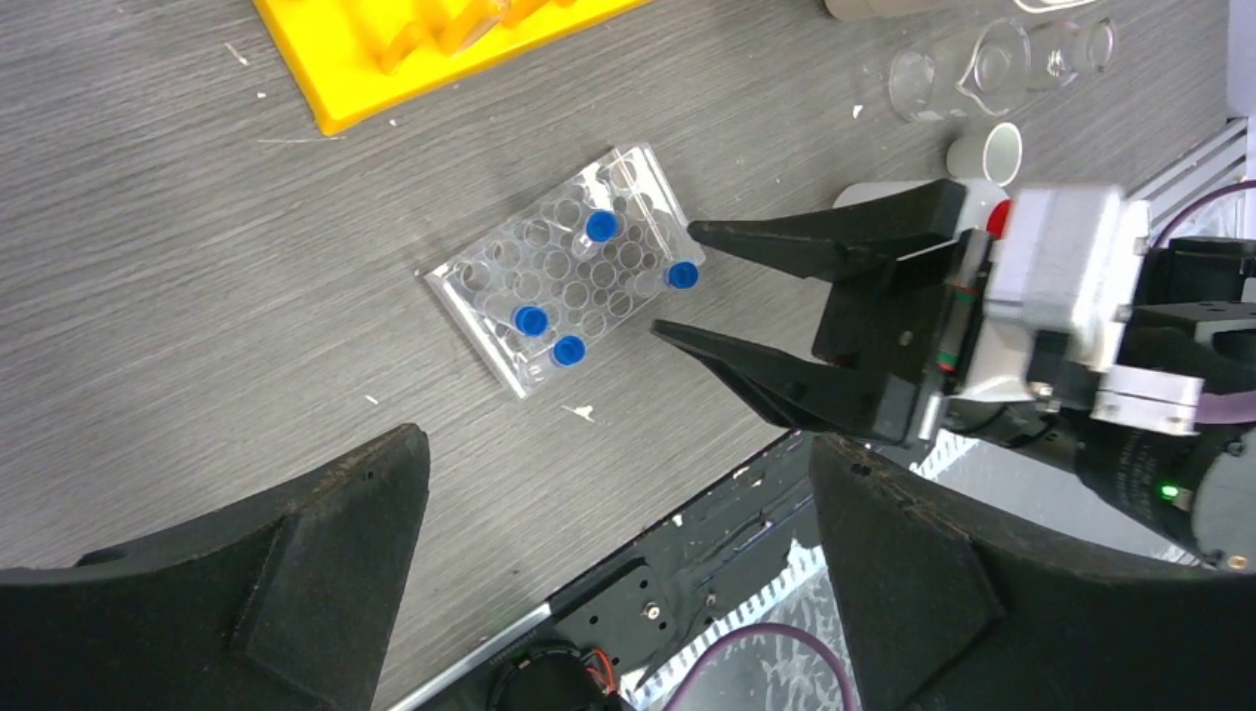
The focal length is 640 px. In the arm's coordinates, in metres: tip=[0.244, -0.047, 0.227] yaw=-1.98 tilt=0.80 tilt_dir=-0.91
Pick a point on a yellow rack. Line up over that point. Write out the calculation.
Yellow rack: at (372, 52)
Where the gripper would land: (439, 324)
Error right in the image ≈ -0.027 m
Error up in the image ≈ 0.127 m
Image right, in the arm's axes = (cos(yaw), sin(yaw)) = (cos(-1.98), sin(-1.98)) = (-0.398, -0.917)
Image up, in the arm's axes = (-sin(yaw), cos(yaw)) = (0.917, -0.398)
Move = error right × image right + error up × image up = -0.027 × (-0.398, -0.917) + 0.127 × (0.917, -0.398) = (0.127, -0.026) m
New position = tip + move = (0.244, -0.047) + (0.127, -0.026) = (0.371, -0.073) m
Distance to move = √(0.127² + (-0.026)²) = 0.130 m
Lined up already (within 0.02 m)? 0.130 ≥ 0.02, so no
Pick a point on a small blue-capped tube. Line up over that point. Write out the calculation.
Small blue-capped tube: at (677, 270)
Where the gripper would land: (439, 324)
Error right in the image ≈ 0.098 m
Error up in the image ≈ 0.030 m
Image right, in the arm's axes = (cos(yaw), sin(yaw)) = (cos(-1.98), sin(-1.98)) = (-0.398, -0.917)
Image up, in the arm's axes = (-sin(yaw), cos(yaw)) = (0.917, -0.398)
Move = error right × image right + error up × image up = 0.098 × (-0.398, -0.917) + 0.030 × (0.917, -0.398) = (-0.011, -0.102) m
New position = tip + move = (0.244, -0.047) + (-0.011, -0.102) = (0.233, -0.149) m
Distance to move = √((-0.011)² + (-0.102)²) = 0.103 m
Lined up already (within 0.02 m)? 0.103 ≥ 0.02, so no
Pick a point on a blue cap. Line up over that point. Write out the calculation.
Blue cap: at (569, 348)
Where the gripper would land: (439, 324)
Error right in the image ≈ 0.042 m
Error up in the image ≈ -0.005 m
Image right, in the arm's axes = (cos(yaw), sin(yaw)) = (cos(-1.98), sin(-1.98)) = (-0.398, -0.917)
Image up, in the arm's axes = (-sin(yaw), cos(yaw)) = (0.917, -0.398)
Move = error right × image right + error up × image up = 0.042 × (-0.398, -0.917) + (-0.005) × (0.917, -0.398) = (-0.021, -0.037) m
New position = tip + move = (0.244, -0.047) + (-0.021, -0.037) = (0.223, -0.084) m
Distance to move = √((-0.021)² + (-0.037)²) = 0.043 m
Lined up already (within 0.02 m)? 0.043 ≥ 0.02, so no
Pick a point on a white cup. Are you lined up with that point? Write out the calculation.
White cup: at (982, 156)
Where the gripper would land: (439, 324)
Error right in the image ≈ 0.380 m
Error up in the image ≈ 0.103 m
Image right, in the arm's axes = (cos(yaw), sin(yaw)) = (cos(-1.98), sin(-1.98)) = (-0.398, -0.917)
Image up, in the arm's axes = (-sin(yaw), cos(yaw)) = (0.917, -0.398)
Move = error right × image right + error up × image up = 0.380 × (-0.398, -0.917) + 0.103 × (0.917, -0.398) = (-0.057, -0.389) m
New position = tip + move = (0.244, -0.047) + (-0.057, -0.389) = (0.187, -0.436) m
Distance to move = √((-0.057)² + (-0.389)²) = 0.393 m
Lined up (within 0.02 m)? 0.393 ≥ 0.02, so no
